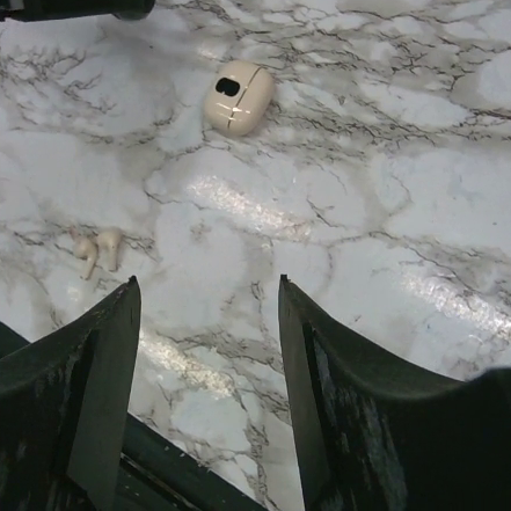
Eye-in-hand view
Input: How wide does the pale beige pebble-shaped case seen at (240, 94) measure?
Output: Roughly 4.3 cm
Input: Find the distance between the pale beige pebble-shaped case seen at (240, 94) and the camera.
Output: Roughly 32.4 cm
